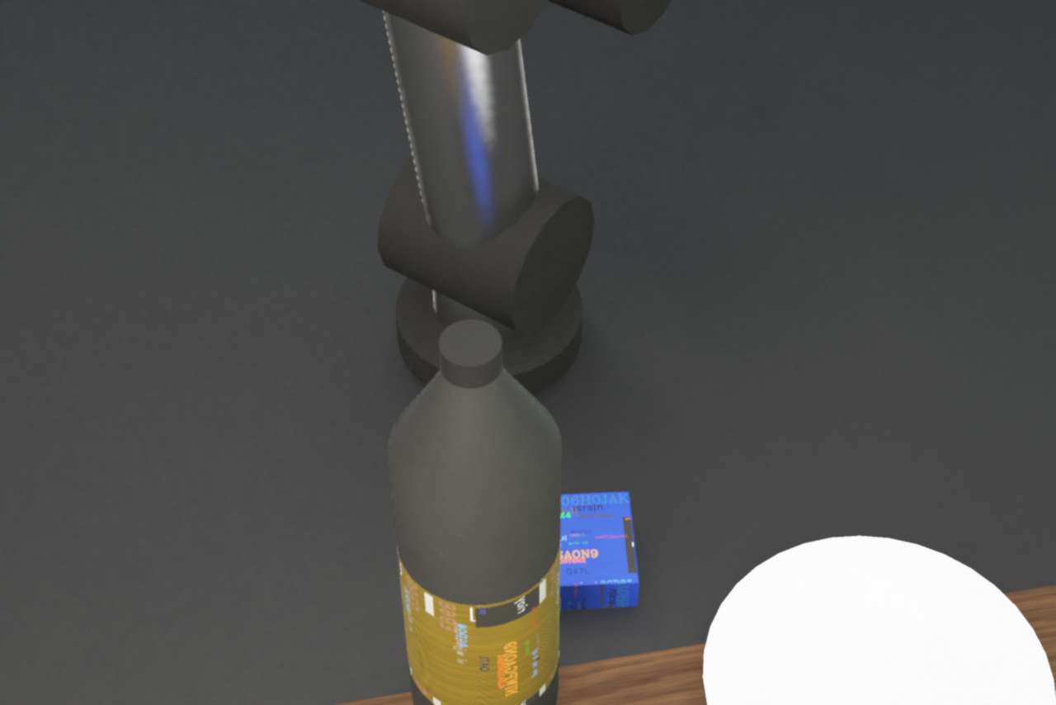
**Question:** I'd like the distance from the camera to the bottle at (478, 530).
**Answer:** The camera is 35.7 inches from the bottle at (478, 530).

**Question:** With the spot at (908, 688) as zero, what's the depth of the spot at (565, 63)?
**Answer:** The spot at (565, 63) sits 15.5 inches further back.

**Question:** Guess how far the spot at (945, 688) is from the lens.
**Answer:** 43.2 inches.

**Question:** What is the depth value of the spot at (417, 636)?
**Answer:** Approximately 39.8 inches.

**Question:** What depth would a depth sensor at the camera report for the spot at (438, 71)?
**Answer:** Around 40.7 inches.

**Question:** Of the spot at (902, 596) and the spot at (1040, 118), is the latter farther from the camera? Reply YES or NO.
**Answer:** YES.

